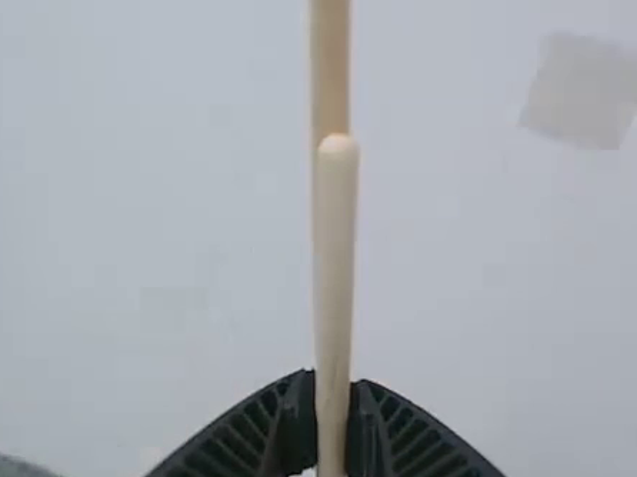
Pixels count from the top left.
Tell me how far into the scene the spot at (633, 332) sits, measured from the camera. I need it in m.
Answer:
0.360 m
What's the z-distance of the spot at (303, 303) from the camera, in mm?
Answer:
412 mm
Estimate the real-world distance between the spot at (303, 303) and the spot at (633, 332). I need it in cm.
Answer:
20.1 cm
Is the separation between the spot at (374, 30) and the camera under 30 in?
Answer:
Yes
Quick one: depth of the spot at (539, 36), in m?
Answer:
0.347 m
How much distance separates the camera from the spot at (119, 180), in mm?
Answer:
430 mm
